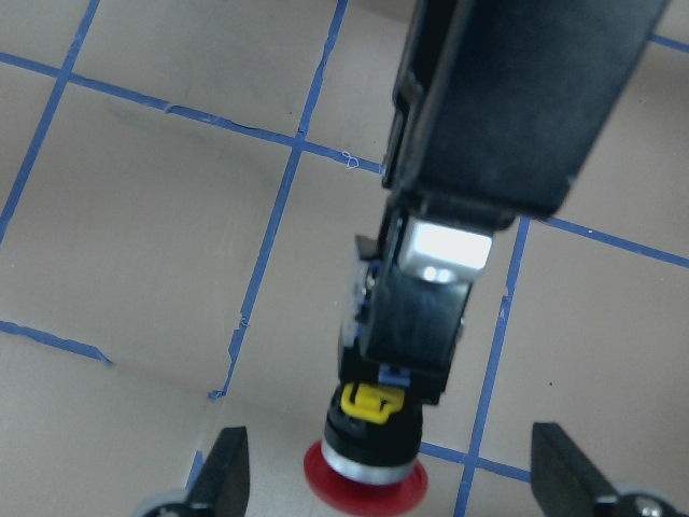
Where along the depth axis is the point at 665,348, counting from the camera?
About 48.5 centimetres.

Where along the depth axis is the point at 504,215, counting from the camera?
About 20.7 centimetres.

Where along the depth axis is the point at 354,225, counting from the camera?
About 47.1 centimetres.

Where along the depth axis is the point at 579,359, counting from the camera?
About 47.6 centimetres.

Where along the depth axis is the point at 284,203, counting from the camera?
About 46.8 centimetres.

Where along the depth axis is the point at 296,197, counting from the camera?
About 46.9 centimetres.

